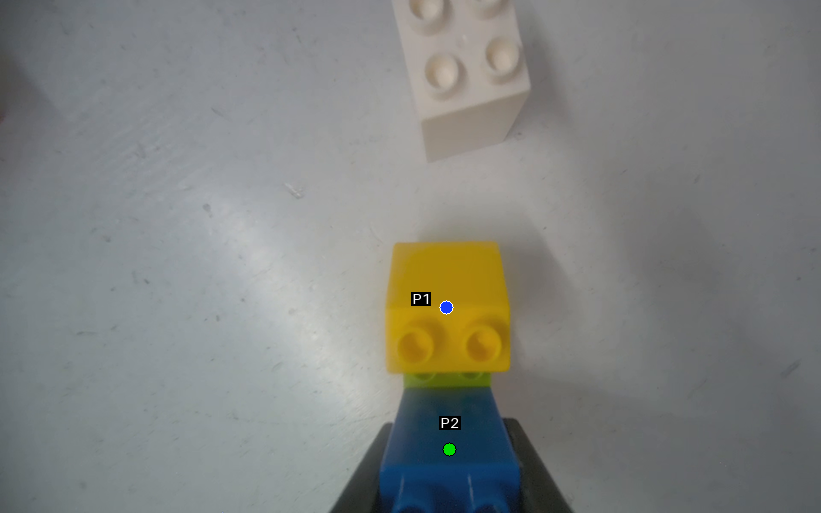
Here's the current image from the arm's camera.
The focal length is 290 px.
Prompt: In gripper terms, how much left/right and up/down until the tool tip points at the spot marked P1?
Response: 0 cm right, 4 cm up.

